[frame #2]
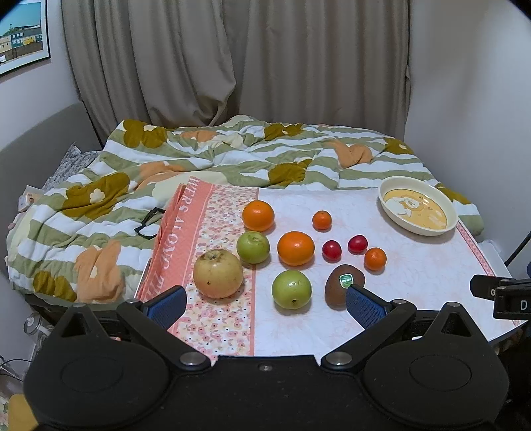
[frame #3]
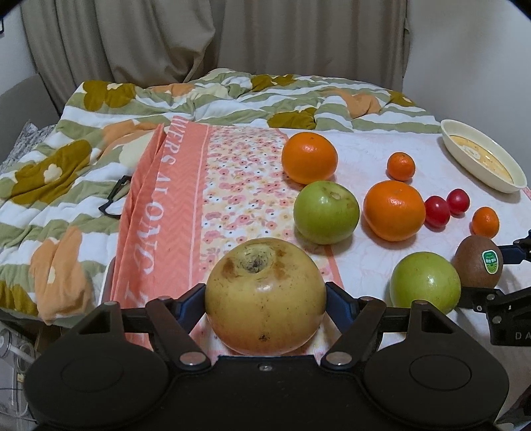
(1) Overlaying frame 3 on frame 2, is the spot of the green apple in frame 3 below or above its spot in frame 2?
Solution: Above.
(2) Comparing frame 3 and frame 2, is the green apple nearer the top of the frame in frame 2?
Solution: No.
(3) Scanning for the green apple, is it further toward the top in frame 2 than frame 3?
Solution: No.
